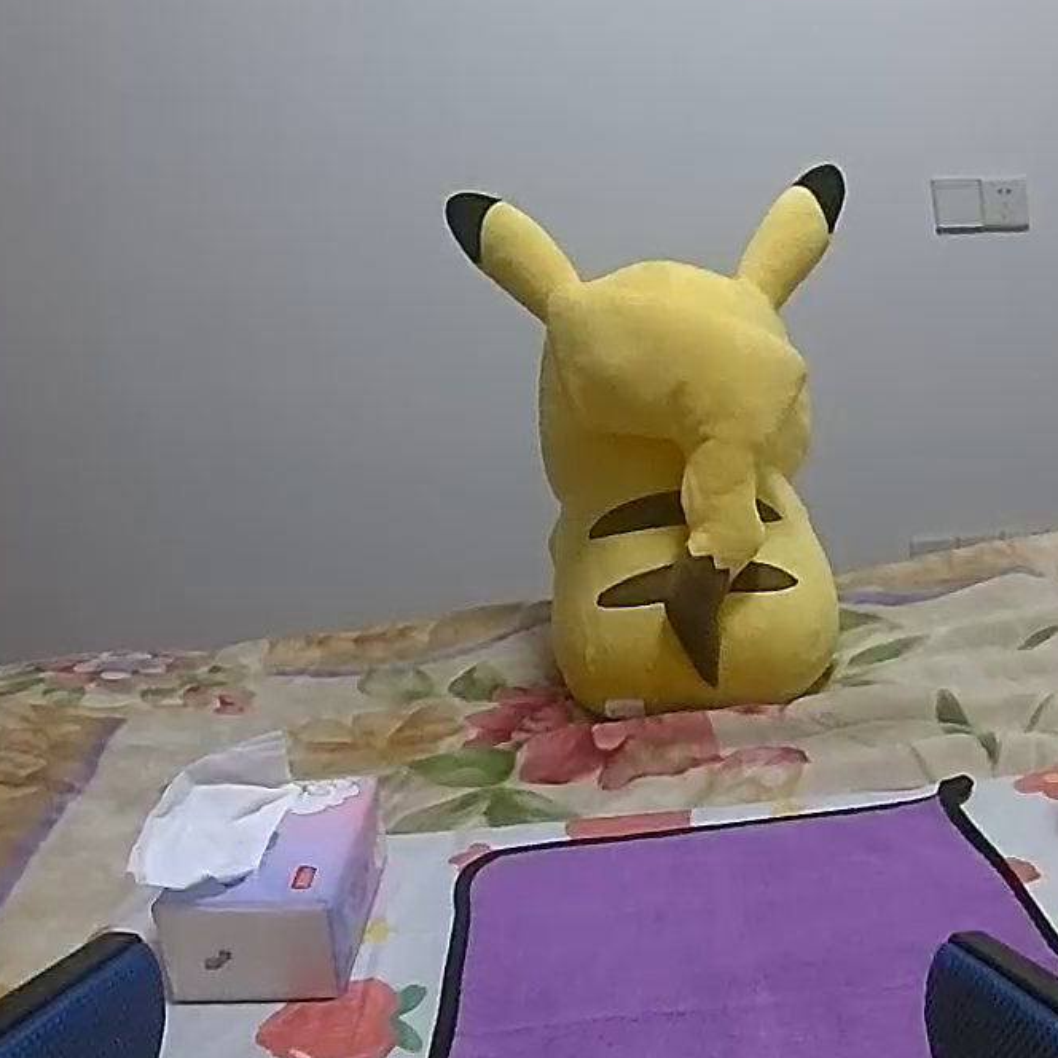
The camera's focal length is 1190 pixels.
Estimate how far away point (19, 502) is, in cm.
189.9
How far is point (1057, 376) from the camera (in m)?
1.860
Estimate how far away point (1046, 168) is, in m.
1.752
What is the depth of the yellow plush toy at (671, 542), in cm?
94.7
